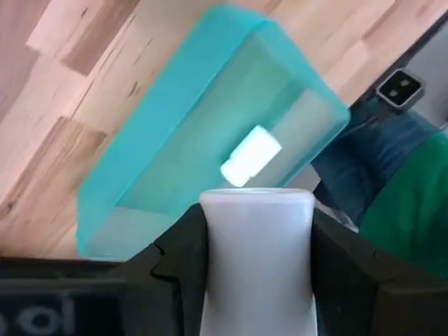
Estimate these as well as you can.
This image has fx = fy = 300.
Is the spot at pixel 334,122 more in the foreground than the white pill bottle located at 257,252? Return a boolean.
false
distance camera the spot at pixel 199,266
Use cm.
I'd say 8.9 cm.
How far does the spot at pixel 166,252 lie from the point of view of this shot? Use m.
0.071 m or so.
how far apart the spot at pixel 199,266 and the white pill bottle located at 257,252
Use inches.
0.7 in
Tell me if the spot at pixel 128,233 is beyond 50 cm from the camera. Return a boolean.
false
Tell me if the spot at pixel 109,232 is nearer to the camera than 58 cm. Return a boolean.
true
